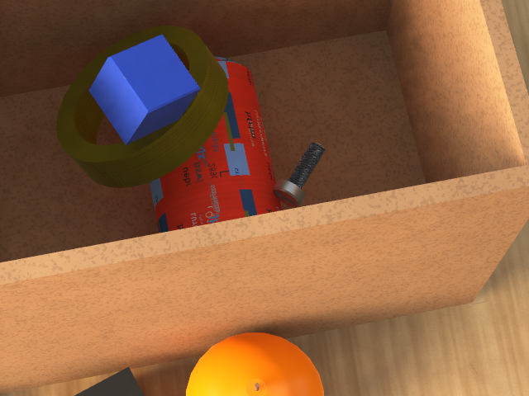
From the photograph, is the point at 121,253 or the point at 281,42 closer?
the point at 121,253

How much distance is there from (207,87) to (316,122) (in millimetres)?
145

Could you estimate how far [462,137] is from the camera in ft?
2.496

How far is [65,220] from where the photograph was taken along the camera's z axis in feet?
2.823

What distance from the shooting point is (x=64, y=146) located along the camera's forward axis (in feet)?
2.559

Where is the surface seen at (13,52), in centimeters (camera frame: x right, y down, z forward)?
(-15.0, -8.7, 83.1)

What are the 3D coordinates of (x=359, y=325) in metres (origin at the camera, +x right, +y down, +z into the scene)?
(0.058, 0.078, 0.847)

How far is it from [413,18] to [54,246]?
0.259 meters

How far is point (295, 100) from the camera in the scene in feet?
2.927

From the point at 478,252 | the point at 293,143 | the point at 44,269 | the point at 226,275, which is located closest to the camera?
the point at 44,269

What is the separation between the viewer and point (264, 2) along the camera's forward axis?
32.94 inches

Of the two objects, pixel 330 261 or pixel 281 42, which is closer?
pixel 330 261

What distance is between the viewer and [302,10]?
0.858 m

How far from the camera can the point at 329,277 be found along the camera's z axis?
728mm

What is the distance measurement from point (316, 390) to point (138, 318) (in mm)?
116

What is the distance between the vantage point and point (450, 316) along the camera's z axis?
0.851m

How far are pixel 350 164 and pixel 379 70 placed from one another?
0.226 feet
